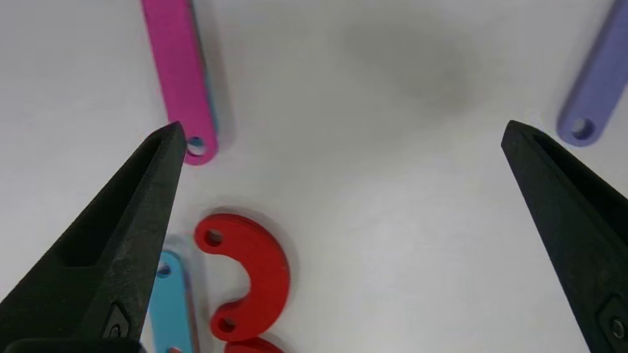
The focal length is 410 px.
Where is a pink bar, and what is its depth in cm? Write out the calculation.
Location: (183, 96)
Endpoints: (151, 48), (197, 37)
Apparent size = √((197 − 151)² + (48 − 37)²) = 47 px
Actual size ≈ 2.1 cm
Depth = focal length × actual size / apparent size = 410 × 2.1 / 47 = 18.3 cm
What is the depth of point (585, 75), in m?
0.182
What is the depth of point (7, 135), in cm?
20.8
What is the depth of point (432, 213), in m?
0.205
